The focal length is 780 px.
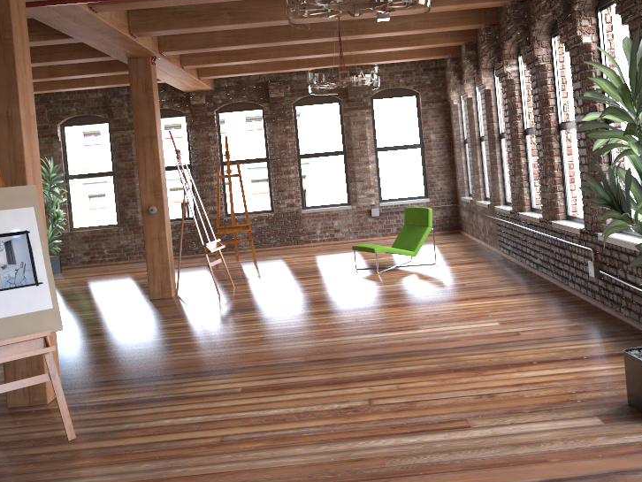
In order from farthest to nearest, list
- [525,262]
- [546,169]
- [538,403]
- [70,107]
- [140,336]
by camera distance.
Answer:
[70,107], [525,262], [546,169], [140,336], [538,403]

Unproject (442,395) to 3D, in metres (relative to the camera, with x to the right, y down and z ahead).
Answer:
(0.77, 0.98, 5.05)

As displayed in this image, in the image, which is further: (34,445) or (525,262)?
(525,262)

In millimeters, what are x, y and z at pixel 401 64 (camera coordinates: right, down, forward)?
(1529, -3339, 14544)

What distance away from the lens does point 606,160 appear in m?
6.89

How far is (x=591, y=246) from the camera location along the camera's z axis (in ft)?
23.7

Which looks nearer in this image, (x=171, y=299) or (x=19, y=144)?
(x=19, y=144)

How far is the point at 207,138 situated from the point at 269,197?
162 centimetres

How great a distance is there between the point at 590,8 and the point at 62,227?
10565 millimetres

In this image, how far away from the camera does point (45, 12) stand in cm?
687

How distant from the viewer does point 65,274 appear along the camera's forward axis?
1401 centimetres

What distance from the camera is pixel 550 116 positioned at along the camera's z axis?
8.31m

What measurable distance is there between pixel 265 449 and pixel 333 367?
1.63 metres

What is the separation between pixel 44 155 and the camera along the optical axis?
48.7ft

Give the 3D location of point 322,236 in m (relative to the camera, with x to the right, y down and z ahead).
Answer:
(0.03, -0.09, 14.93)

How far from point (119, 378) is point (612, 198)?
4008mm

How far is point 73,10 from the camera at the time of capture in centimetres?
686

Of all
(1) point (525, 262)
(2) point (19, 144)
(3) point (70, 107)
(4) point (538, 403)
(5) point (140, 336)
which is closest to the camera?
(4) point (538, 403)

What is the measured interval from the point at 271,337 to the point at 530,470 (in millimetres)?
3765

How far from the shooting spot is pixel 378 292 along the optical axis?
358 inches

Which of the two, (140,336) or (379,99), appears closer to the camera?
(140,336)

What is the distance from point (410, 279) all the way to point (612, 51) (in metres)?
4.09

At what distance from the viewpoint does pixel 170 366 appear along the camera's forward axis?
6544 mm
